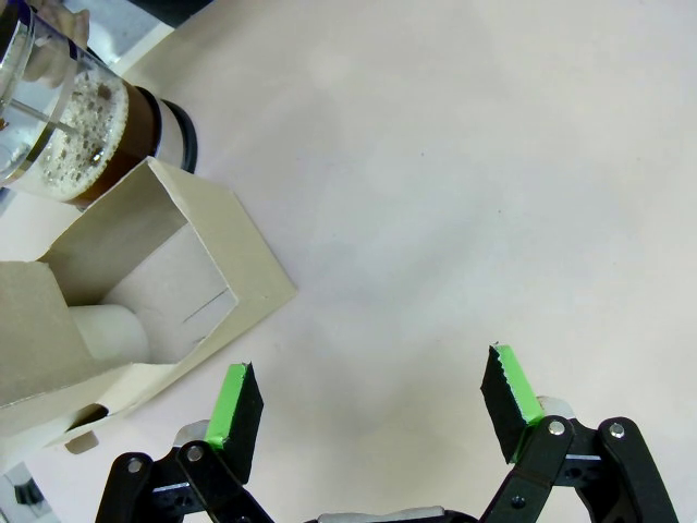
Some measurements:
the point at (96, 218) to the brown cardboard carrier at pixel (143, 274) straight line ... 8.8 centimeters
the point at (452, 364) to the point at (197, 137) straight line ... 22.7 centimeters
the point at (663, 335) to the point at (541, 467) straight line ... 21.9 centimeters
the point at (543, 327) to the point at (292, 432) straight line ... 17.1 centimeters
the brown cardboard carrier at pixel (143, 274) distance from lens ... 25.6 centimeters
